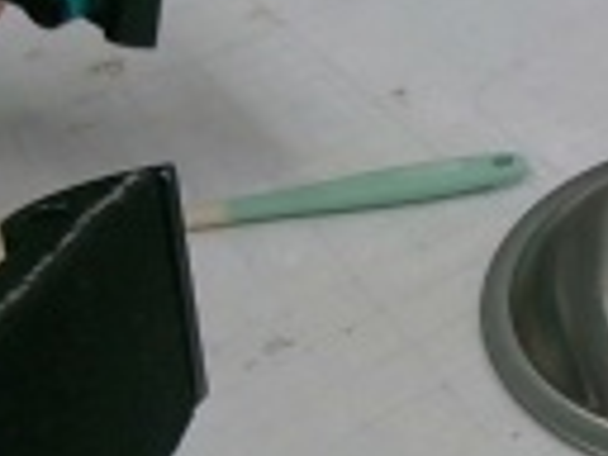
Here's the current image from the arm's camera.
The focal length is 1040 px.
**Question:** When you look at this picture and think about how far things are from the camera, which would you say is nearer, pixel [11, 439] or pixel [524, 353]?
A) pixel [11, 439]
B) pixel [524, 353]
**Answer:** A

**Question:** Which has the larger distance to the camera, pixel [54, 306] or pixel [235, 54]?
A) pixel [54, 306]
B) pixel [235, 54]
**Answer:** B

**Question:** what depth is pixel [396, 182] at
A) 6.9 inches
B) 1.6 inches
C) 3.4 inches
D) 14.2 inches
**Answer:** D

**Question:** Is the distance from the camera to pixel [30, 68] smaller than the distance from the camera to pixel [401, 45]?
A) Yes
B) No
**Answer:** B

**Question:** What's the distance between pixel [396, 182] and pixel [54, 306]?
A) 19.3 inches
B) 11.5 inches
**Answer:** B

